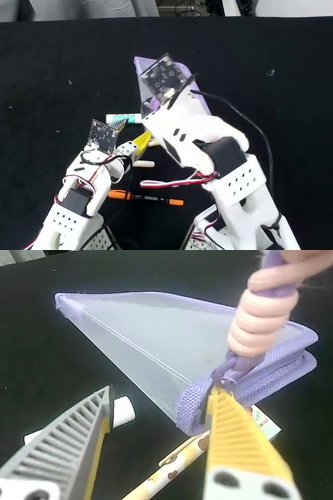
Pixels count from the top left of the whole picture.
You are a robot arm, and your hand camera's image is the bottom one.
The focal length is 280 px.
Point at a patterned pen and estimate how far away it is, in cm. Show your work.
Pixel: (171, 469)
Opposite edges: (161, 461), (175, 477)
Size in the image = √((175 - 161)² + (477 - 461)²) = 21 px
True size ≈ 1.5 cm
Depth = focal length · true size / size in the image = 280 · 1.5 / 21 = 20.0 cm
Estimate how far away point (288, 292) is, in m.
0.099
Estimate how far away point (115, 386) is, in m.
0.265
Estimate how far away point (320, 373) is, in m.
0.278
